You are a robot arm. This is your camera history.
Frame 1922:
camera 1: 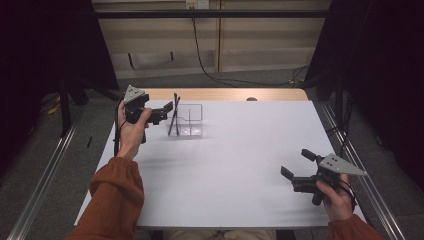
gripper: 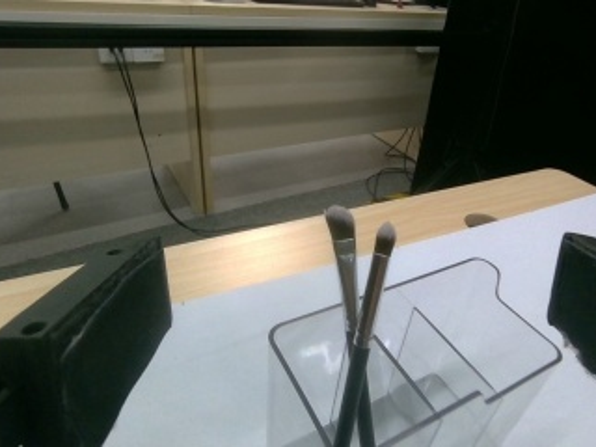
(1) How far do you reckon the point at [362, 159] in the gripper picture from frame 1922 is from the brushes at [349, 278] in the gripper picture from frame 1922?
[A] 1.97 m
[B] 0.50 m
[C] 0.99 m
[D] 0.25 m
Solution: [A] 1.97 m
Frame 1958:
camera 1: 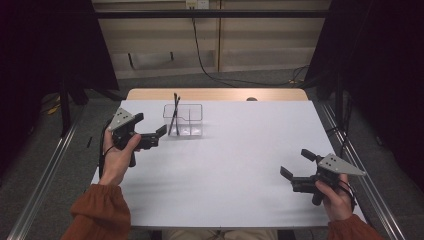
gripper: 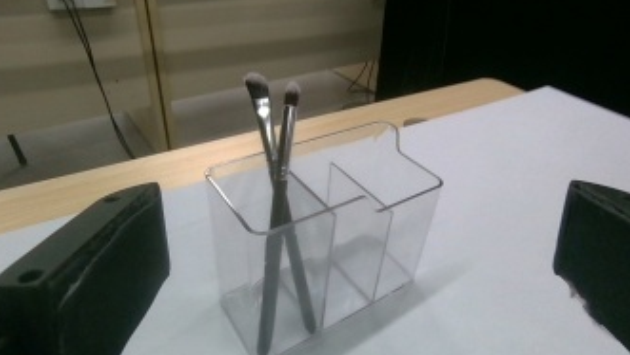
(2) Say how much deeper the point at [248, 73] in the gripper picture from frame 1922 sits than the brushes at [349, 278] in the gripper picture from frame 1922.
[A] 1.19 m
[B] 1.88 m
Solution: [A] 1.19 m
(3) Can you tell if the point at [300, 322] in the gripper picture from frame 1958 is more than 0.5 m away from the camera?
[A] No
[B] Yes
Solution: [A] No
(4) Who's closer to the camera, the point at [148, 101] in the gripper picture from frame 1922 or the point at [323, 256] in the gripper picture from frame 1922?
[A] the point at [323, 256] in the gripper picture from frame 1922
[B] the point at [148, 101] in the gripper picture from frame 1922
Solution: [A] the point at [323, 256] in the gripper picture from frame 1922
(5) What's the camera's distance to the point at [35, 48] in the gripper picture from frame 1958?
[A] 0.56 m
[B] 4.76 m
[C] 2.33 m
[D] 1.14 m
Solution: [D] 1.14 m
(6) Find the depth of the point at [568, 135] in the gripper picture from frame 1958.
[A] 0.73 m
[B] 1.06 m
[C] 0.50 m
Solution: [C] 0.50 m
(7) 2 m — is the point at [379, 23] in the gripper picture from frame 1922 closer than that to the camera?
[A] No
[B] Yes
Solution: [B] Yes
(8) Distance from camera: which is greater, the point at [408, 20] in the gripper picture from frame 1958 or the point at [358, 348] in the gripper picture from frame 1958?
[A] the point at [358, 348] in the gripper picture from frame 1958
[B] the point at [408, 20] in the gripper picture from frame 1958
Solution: [B] the point at [408, 20] in the gripper picture from frame 1958
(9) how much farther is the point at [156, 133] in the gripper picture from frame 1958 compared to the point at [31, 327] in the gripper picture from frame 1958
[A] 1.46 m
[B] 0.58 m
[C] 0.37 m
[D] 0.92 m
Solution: [A] 1.46 m
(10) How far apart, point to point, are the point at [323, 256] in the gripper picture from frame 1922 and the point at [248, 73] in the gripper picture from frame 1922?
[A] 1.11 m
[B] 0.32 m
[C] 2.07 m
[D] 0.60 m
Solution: [A] 1.11 m
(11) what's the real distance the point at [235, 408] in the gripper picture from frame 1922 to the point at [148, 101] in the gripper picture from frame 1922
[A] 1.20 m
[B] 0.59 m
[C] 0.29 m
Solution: [A] 1.20 m
